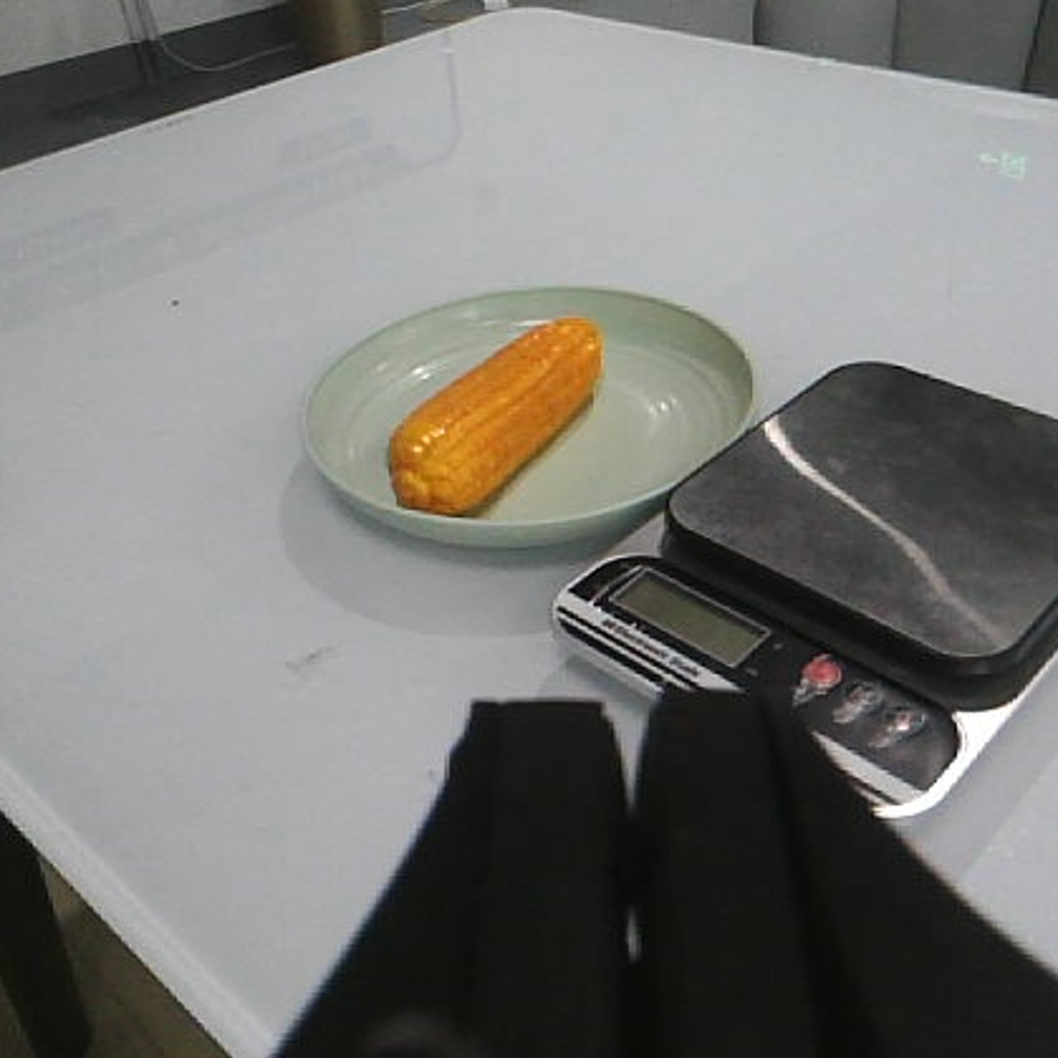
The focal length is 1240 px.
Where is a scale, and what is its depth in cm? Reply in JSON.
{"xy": [879, 561], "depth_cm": 41.7}
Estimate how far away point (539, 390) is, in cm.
52.4
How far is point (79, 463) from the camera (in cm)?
57.0
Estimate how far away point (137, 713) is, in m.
0.435
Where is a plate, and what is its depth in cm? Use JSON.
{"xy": [672, 397], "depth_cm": 57.1}
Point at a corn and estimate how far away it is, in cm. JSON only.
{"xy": [483, 427], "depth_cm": 49.7}
